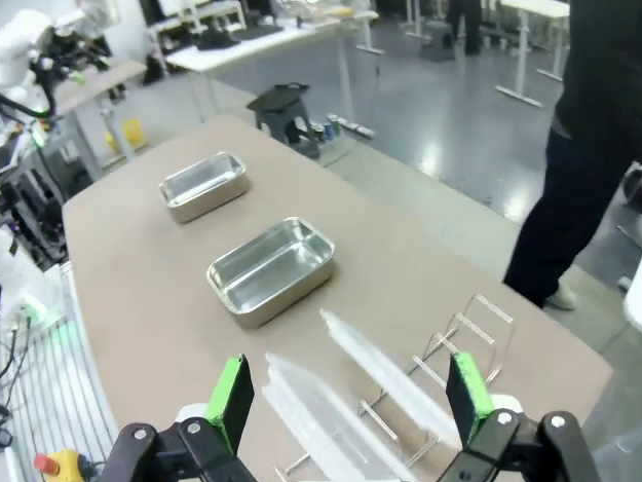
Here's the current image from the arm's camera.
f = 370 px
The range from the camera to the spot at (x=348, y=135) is 268.5 centimetres.
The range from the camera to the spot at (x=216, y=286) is 55.1 centimetres.
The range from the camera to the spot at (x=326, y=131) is 269.6 centimetres.
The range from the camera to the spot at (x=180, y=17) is 443.2 centimetres.
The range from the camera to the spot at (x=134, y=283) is 65.2 centimetres.
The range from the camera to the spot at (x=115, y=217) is 81.8 centimetres.
